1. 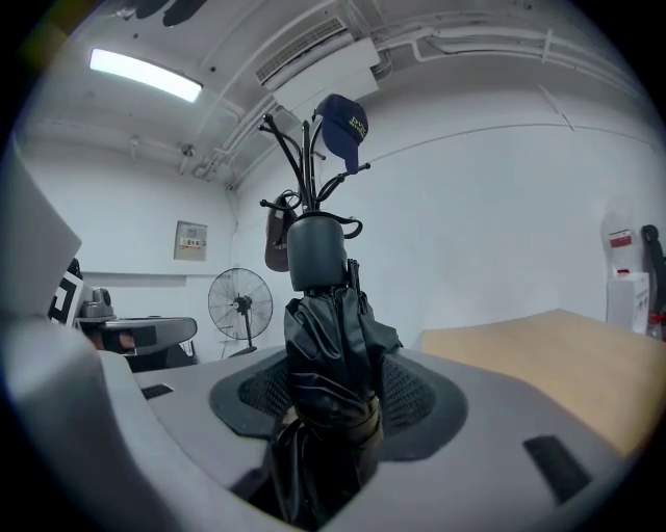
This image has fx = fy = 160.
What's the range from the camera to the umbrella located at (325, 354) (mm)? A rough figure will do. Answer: 79
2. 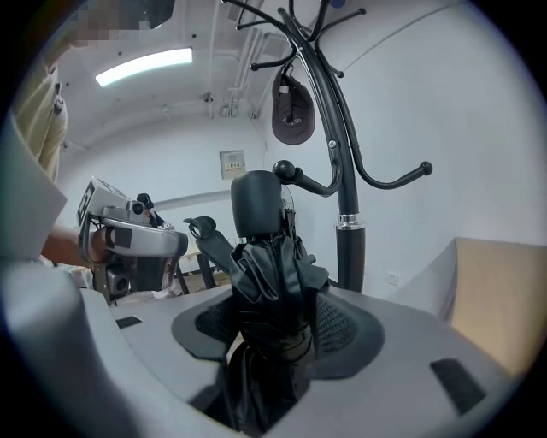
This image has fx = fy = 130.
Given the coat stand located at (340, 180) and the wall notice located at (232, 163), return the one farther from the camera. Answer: wall notice
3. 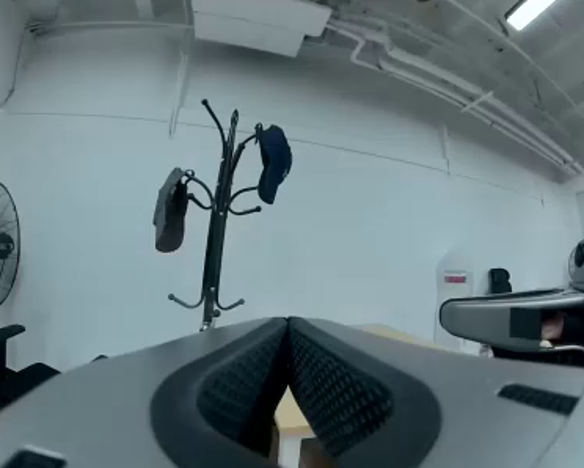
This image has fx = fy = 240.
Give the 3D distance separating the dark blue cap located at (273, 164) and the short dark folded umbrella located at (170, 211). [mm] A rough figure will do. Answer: 450
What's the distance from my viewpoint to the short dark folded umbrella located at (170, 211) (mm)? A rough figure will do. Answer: 869
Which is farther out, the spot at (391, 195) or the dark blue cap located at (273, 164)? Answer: spot at (391, 195)
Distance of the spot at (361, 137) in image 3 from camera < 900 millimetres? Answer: No.
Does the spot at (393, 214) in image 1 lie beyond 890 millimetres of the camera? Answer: Yes.
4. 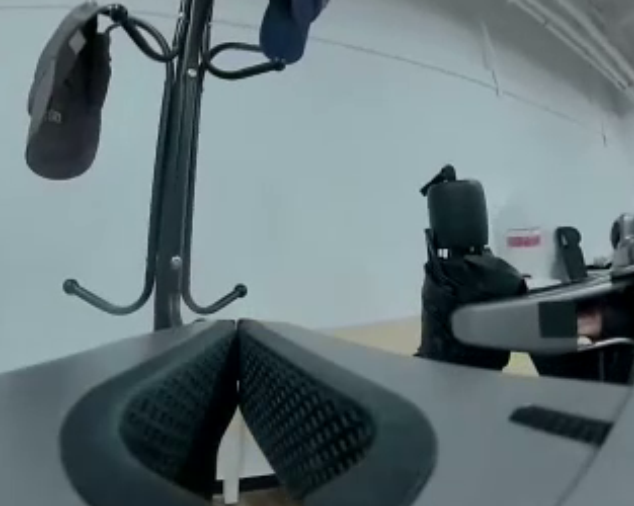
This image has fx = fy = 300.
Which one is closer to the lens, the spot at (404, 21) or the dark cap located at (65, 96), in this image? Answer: dark cap located at (65, 96)
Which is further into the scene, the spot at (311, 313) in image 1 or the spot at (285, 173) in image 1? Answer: spot at (285, 173) in image 1
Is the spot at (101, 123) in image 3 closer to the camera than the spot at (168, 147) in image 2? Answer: Yes.
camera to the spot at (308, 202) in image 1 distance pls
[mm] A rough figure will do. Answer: 426
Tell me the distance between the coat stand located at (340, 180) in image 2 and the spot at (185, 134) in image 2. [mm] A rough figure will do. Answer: 3048
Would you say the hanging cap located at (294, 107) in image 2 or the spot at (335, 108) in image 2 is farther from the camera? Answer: hanging cap located at (294, 107) in image 2
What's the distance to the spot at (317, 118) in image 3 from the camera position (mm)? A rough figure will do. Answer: 1982
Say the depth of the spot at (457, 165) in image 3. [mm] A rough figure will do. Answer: 2399
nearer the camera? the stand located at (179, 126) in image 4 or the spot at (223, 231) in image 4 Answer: stand located at (179, 126) in image 4
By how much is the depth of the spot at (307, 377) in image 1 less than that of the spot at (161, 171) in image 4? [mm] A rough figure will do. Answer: 277
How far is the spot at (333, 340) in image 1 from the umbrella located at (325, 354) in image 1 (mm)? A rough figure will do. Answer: 9
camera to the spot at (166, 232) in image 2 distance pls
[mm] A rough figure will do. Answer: 98
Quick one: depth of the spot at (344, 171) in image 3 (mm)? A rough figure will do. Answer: 1987
